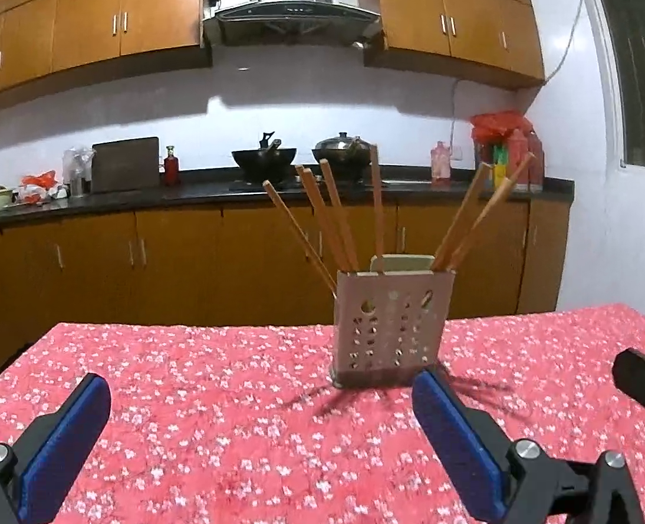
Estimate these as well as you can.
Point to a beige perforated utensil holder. [391, 330]
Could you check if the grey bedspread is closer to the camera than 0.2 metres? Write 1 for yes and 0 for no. I don't see any grey bedspread in this image.
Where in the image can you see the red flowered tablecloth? [240, 453]
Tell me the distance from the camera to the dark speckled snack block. I don't see the dark speckled snack block anywhere in the frame.
